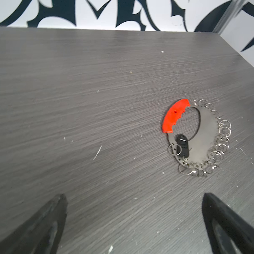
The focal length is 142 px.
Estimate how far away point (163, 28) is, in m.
0.56
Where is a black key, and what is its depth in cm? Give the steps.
Pixel: (182, 145)
Edge pixels: (181, 134), (183, 157)
Size in the image = √((183 - 181)² + (157 - 134)²) = 23 px
Physical size ≈ 4.6 cm
Distance = focal length · physical size / size in the image = 142 · 4.6 / 23 = 28.4 cm
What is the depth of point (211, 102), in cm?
37.7
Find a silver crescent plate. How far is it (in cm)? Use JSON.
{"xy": [204, 131], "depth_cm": 31.5}
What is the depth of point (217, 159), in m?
0.29
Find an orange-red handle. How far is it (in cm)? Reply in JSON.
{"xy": [174, 115], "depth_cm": 31.2}
